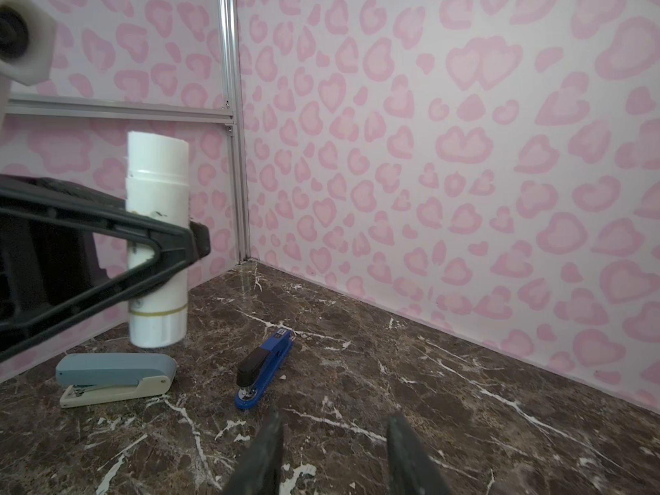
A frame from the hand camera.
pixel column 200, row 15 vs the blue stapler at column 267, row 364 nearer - The blue stapler at column 267, row 364
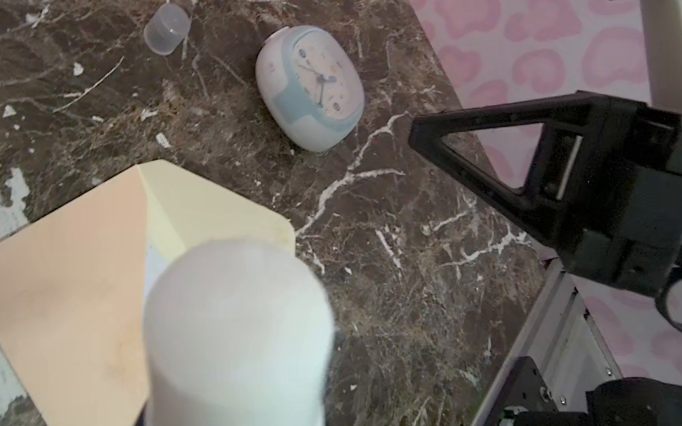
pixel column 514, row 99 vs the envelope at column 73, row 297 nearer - The envelope at column 73, row 297
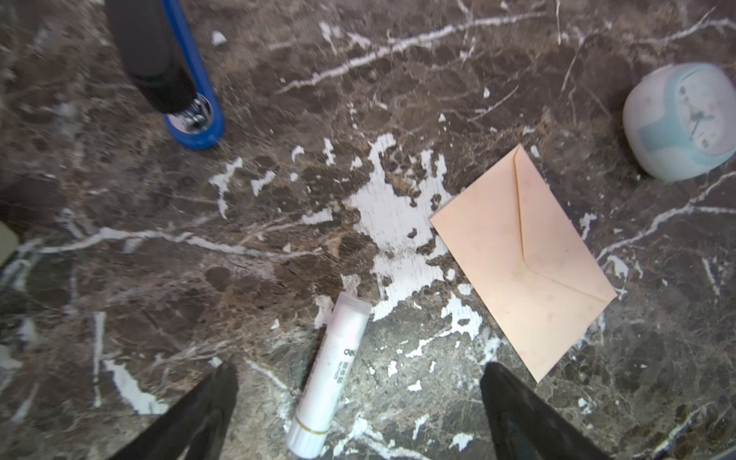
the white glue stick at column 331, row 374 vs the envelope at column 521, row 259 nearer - The white glue stick
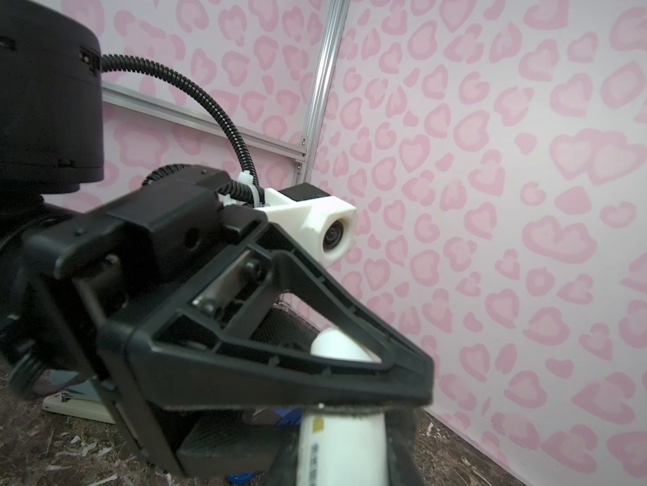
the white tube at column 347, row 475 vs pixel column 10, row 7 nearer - The white tube at column 347, row 475
